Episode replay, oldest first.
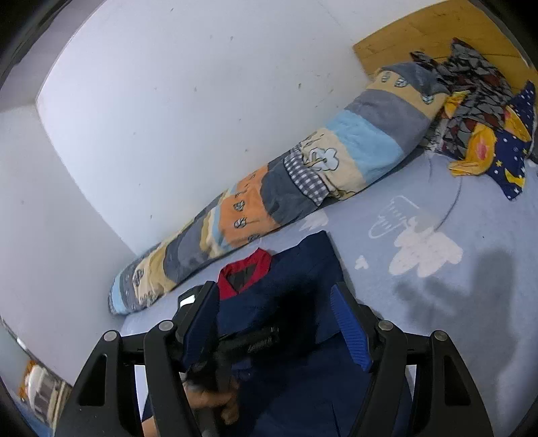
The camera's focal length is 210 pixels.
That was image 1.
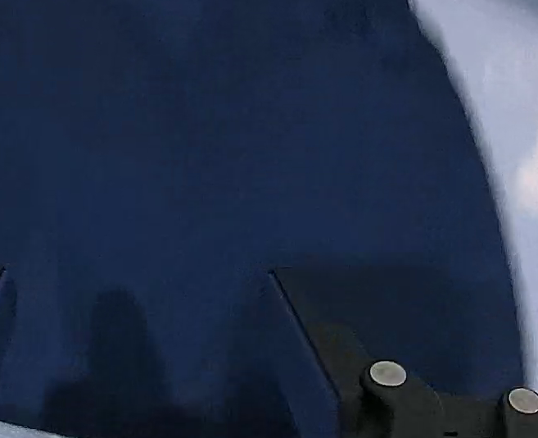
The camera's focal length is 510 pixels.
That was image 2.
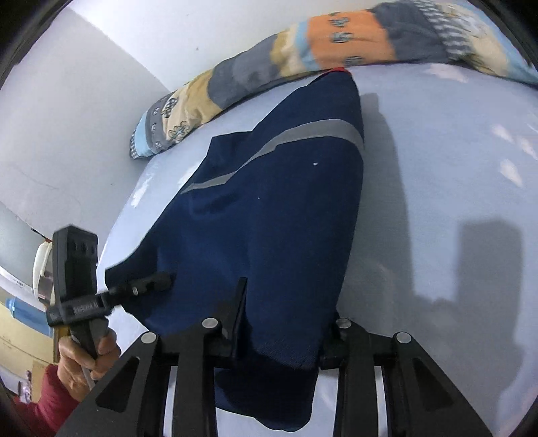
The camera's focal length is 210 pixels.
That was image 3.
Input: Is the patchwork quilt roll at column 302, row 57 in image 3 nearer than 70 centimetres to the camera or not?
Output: Yes
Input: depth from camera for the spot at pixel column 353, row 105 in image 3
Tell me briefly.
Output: Depth: 16.4 centimetres.
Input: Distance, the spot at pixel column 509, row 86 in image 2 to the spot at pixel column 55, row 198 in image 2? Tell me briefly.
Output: About 33.1 centimetres.
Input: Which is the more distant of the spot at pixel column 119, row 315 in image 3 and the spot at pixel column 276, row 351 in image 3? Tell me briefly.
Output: The spot at pixel column 119, row 315 in image 3, I'd say.
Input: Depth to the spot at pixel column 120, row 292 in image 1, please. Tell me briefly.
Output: The depth is 80.4 centimetres.
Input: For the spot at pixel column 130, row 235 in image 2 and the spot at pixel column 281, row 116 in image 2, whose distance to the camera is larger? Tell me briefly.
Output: The spot at pixel column 281, row 116 in image 2 is farther.
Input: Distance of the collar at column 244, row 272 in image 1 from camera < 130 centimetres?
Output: Yes
